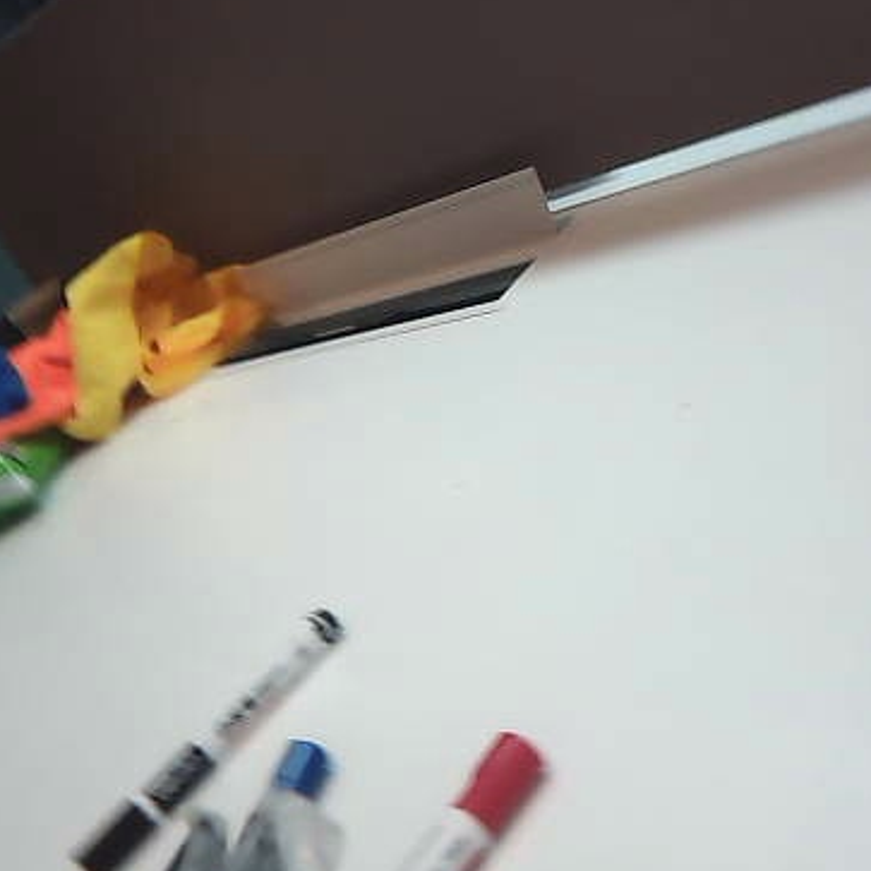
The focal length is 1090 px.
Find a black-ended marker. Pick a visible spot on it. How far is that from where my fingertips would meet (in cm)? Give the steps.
Where the fingertips would meet: pixel (238, 824), depth: about 9.6 cm
Black-ended marker: pixel (142, 812), depth: about 44.2 cm
Ahead = object depth - fingertip depth = 44.2 - 9.6 = 34.6 cm
Right of the fingertips: about -7.1 cm
Down from the fingertips: about 12.9 cm
Straight-line distance = sqrt(ahead^2 + right^2 + down^2) = sqrt(34.6^2 + (-7.1)^2 + 12.9^2) = 37.6 cm
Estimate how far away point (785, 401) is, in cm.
45.4
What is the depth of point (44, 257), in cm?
127.4
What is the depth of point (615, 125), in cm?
76.1
